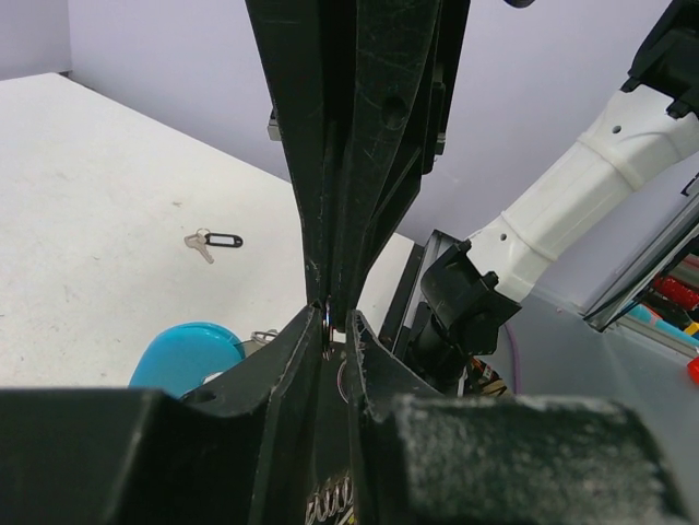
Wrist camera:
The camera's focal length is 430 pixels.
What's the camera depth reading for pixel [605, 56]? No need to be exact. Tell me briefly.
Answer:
Its depth is about 21 inches.
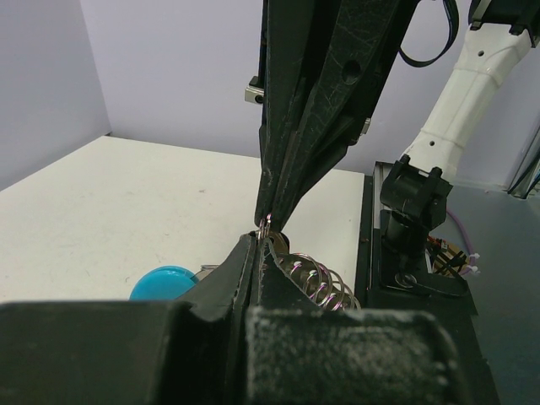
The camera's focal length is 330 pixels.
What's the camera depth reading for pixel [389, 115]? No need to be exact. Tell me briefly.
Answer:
Its depth is about 29 inches.
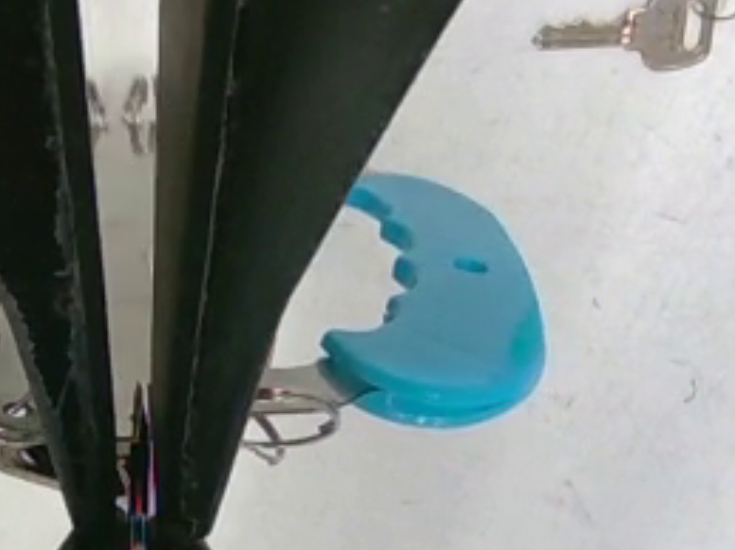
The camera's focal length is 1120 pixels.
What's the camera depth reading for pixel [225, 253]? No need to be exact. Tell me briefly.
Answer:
Its depth is about 4 inches.
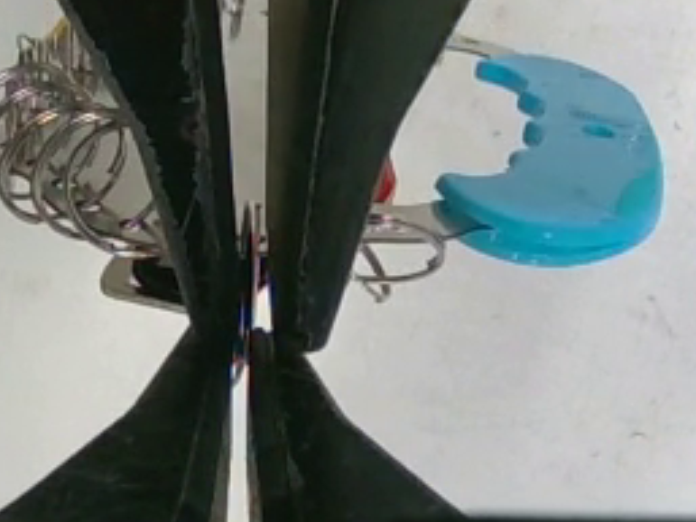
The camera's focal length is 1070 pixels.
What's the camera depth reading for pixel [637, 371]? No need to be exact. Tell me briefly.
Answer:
Its depth is about 17 inches.
